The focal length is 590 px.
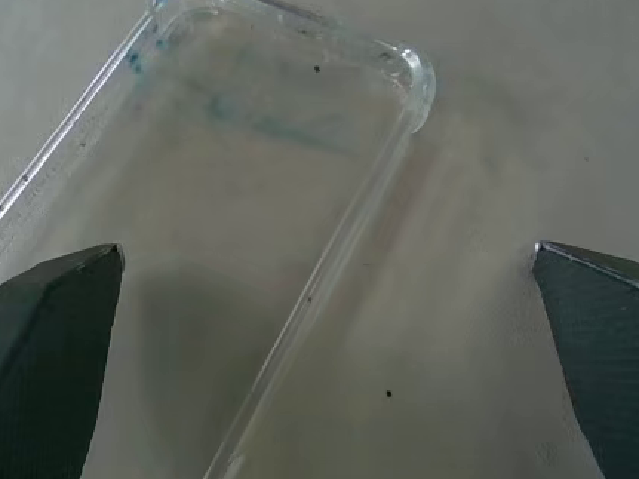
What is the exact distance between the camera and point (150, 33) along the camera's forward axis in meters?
0.124

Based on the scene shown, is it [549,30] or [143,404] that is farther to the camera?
[549,30]

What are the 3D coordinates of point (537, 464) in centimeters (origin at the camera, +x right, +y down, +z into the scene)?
(3.4, 3.5, 9.4)

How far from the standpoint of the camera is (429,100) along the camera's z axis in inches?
4.61

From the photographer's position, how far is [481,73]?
120mm

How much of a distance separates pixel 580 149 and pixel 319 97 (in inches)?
2.03

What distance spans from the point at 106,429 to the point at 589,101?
10.8 cm

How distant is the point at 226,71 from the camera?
0.122 metres

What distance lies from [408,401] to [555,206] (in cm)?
4.6

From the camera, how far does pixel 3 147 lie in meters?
0.112

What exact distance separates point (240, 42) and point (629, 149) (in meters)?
0.081

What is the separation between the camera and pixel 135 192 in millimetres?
111

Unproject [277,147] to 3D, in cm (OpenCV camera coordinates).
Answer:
(-0.8, -1.8, 11.6)

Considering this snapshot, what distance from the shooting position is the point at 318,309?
104 mm

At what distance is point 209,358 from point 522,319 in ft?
0.178

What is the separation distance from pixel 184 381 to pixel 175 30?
0.076 m

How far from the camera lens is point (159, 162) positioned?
114 mm

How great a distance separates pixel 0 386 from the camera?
0.193 ft

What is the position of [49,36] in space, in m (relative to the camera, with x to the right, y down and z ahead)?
(-0.059, -0.044, 0.122)
